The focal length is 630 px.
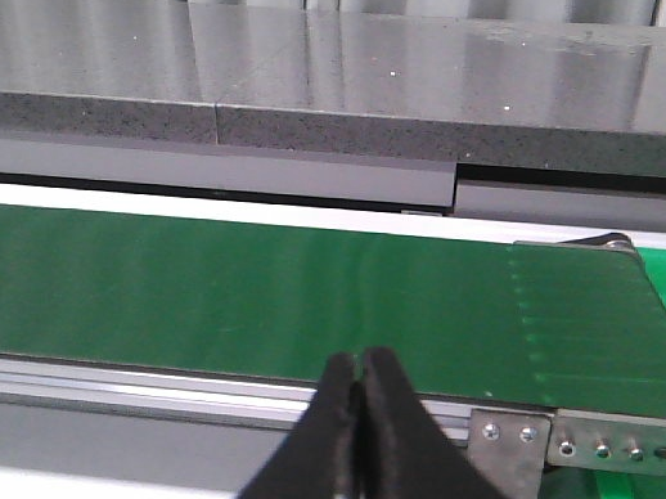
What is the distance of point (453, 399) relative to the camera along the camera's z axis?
0.279 meters

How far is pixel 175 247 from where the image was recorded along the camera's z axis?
391mm

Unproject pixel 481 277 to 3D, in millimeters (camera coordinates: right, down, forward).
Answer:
(86, 16, 364)

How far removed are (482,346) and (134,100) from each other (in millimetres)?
408

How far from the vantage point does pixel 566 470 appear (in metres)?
0.331

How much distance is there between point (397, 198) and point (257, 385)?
0.345 m

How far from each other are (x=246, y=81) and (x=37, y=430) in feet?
1.296

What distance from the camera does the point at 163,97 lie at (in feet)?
1.919

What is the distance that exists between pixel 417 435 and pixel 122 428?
0.311 metres

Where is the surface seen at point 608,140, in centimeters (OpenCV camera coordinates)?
(23.5, -9.2, 53.1)

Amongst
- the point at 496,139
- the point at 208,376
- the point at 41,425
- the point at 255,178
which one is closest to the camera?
the point at 208,376

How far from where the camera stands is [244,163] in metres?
0.602

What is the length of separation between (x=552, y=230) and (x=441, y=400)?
344 millimetres

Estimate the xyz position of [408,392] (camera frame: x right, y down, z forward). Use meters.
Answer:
(0.011, 0.022, 0.096)

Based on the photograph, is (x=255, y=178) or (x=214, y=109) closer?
(x=214, y=109)

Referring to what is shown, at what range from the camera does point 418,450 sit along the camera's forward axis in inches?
3.15

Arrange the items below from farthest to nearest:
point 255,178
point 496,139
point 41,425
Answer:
1. point 255,178
2. point 496,139
3. point 41,425

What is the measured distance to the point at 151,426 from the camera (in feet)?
1.180

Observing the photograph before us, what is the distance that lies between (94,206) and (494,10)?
0.795 meters

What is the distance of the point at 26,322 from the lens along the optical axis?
322 millimetres

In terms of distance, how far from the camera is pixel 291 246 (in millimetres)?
393

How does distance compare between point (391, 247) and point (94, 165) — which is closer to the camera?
point (391, 247)

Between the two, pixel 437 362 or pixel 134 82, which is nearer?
pixel 437 362
